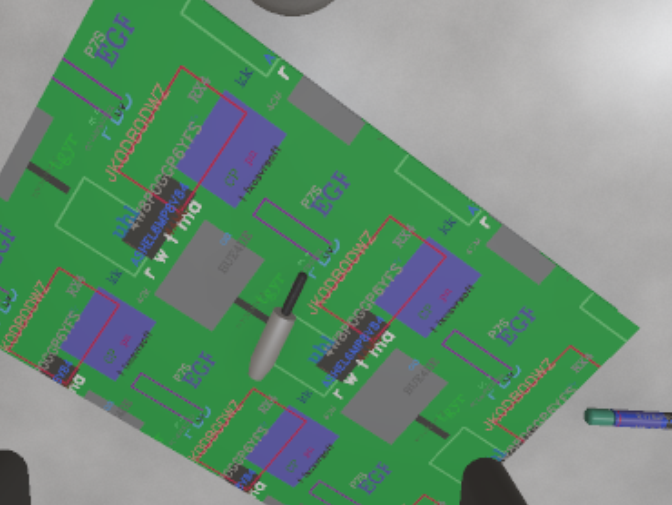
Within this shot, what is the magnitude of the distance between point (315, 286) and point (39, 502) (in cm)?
18.1

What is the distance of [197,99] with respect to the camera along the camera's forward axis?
0.646 ft

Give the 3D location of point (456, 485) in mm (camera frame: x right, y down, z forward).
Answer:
(52, 101, 253)

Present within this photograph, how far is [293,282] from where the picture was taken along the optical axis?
0.22 metres

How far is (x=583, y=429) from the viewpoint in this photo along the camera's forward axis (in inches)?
10.49

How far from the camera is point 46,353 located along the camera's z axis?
226mm

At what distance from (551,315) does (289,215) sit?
4.25 inches

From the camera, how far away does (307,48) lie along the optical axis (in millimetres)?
210

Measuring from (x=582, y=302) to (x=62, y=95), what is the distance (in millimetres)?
205

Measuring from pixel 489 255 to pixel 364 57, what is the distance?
0.283 ft

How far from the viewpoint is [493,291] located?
224 millimetres

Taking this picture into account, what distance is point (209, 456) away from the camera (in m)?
0.24

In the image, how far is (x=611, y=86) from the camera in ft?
0.72

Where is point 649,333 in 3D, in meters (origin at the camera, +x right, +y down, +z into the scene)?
(0.132, 0.034, 0.252)
